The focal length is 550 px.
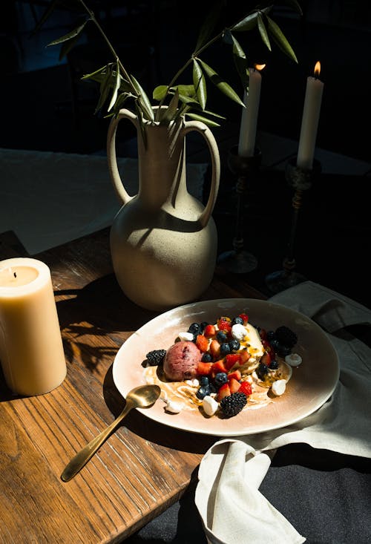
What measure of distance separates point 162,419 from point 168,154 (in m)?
0.35

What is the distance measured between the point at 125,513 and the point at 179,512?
0.18 m

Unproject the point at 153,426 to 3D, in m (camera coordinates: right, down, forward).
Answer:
(-0.04, 0.19, 0.68)

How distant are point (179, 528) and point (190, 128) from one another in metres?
0.53

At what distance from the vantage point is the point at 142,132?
2.42 feet

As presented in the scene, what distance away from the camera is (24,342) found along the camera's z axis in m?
0.67

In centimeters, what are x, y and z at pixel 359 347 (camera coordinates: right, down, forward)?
(28, 12, 88)

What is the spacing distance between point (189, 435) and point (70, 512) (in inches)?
6.5

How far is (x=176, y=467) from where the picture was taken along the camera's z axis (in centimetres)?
63

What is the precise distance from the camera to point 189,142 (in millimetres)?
2051

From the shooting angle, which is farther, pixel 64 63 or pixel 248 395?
pixel 64 63

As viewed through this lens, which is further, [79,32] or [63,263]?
[63,263]

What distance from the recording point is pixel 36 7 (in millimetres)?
5207

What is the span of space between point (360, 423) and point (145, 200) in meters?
0.43

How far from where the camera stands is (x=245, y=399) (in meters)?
0.69

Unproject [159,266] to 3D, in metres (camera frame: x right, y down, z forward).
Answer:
(-0.04, -0.01, 0.80)

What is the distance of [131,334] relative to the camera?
32.4 inches

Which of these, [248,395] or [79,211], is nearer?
[248,395]

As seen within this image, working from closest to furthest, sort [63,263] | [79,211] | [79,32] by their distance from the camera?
[79,32]
[63,263]
[79,211]

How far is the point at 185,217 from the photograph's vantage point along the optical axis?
80cm

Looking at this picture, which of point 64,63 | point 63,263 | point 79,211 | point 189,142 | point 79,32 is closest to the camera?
point 79,32

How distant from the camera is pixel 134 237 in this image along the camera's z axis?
2.62ft

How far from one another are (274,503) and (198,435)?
18 centimetres
